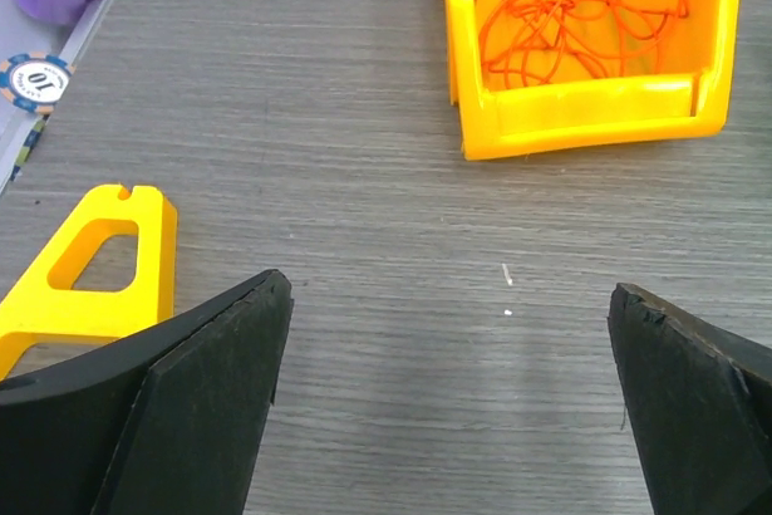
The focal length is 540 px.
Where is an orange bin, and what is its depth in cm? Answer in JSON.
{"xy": [635, 88], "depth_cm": 23.5}
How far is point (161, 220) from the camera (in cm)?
23.7
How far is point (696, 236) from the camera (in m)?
0.250
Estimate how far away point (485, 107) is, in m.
0.229
